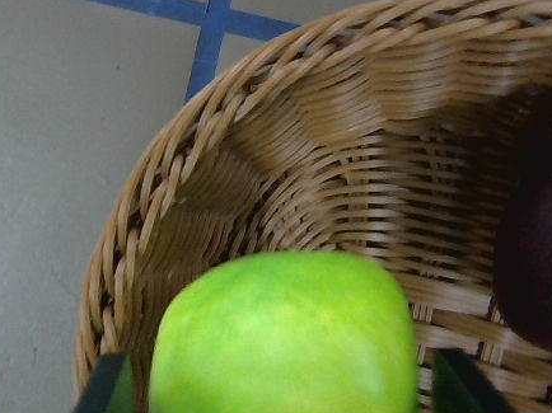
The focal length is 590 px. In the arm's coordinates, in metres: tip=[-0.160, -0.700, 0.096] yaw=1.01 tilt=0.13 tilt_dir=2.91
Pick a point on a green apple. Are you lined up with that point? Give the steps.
Green apple: pixel (285, 353)
Spot straight below the gripper: (278, 364)
Error right in the image ≈ 0.002 m
Error up in the image ≈ 0.002 m
Image right, in the arm's axes = (cos(yaw), sin(yaw)) = (cos(1.01), sin(1.01)) = (0.532, 0.847)
Image up, in the arm's axes = (-sin(yaw), cos(yaw)) = (-0.847, 0.532)
Move = error right × image right + error up × image up = 0.002 × (0.532, 0.847) + 0.002 × (-0.847, 0.532) = (-0.001, 0.003) m
Target = tip + move = (-0.160, -0.700) + (-0.001, 0.003) = (-0.161, -0.697) m
Distance to move = √((-0.001)² + 0.003²) = 0.003 m
Lined up (within 0.02 m)? 0.003 < 0.02, so yes
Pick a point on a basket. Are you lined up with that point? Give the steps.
Basket: pixel (364, 135)
Spot straight below the gripper: (278, 364)
Error right in the image ≈ 0.037 m
Error up in the image ≈ 0.067 m
Image right, in the arm's axes = (cos(yaw), sin(yaw)) = (cos(1.01), sin(1.01)) = (0.532, 0.847)
Image up, in the arm's axes = (-sin(yaw), cos(yaw)) = (-0.847, 0.532)
Move = error right × image right + error up × image up = 0.037 × (0.532, 0.847) + 0.067 × (-0.847, 0.532) = (-0.037, 0.067) m
Target = tip + move = (-0.160, -0.700) + (-0.037, 0.067) = (-0.197, -0.633) m
Distance to move = √((-0.037)² + 0.067²) = 0.077 m
Lined up (within 0.02 m)? 0.077 ≥ 0.02, so no
